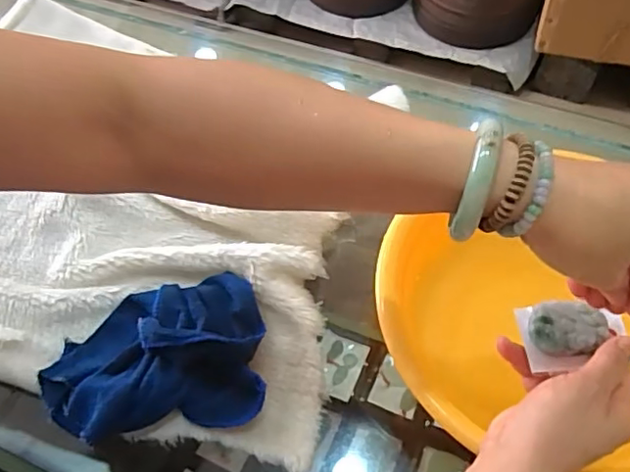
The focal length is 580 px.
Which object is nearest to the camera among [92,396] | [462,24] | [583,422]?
[583,422]

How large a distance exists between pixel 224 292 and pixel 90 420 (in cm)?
15.3

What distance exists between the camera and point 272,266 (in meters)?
0.540

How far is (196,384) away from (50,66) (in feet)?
0.953

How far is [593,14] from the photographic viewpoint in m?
1.611

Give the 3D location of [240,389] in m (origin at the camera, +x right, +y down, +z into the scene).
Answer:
(-0.062, 0.127, 0.482)

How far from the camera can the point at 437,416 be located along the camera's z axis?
1.359 feet

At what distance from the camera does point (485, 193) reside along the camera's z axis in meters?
0.283

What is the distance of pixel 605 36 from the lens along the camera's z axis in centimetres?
164.2

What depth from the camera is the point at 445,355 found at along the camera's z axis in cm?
50.9

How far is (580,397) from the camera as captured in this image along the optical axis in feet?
1.144

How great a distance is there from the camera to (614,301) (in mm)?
357

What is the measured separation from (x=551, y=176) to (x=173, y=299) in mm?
361

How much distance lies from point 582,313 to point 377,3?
1.730 meters

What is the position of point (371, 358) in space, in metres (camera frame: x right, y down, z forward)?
(0.064, 0.138, 0.653)

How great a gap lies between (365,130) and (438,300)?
27.0 cm

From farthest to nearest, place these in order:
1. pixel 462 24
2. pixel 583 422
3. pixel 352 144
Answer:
pixel 462 24, pixel 583 422, pixel 352 144

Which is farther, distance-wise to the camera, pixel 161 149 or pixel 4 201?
pixel 4 201

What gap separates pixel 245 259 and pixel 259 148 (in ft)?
0.820

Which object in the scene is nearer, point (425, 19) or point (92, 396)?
point (92, 396)

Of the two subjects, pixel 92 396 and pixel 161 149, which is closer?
pixel 161 149

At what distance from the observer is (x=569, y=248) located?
0.290 m

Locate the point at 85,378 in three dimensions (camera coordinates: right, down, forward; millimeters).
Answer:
(-197, 122, 498)
